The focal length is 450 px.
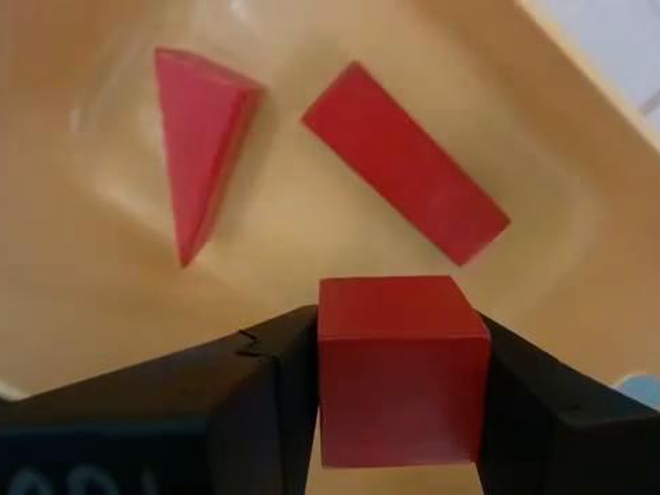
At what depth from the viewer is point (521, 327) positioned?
7.01 inches

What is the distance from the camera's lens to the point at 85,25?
0.141 m

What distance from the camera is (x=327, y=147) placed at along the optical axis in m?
0.165

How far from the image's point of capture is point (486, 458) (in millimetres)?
81

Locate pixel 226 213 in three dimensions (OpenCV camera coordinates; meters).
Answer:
(-0.040, -0.013, 0.175)

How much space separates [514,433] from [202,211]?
4.37 inches

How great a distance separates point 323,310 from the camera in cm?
9.0

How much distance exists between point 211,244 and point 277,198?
3.3cm

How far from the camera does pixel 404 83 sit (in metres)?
0.156

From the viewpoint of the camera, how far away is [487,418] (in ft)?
0.264

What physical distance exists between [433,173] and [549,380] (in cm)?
10.6

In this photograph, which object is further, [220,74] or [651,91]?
[651,91]

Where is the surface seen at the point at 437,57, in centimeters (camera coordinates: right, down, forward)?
(3.7, -6.6, 15.2)

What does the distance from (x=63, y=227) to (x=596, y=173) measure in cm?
17.7

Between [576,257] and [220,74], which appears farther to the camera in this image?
[576,257]

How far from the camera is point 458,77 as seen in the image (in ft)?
0.507
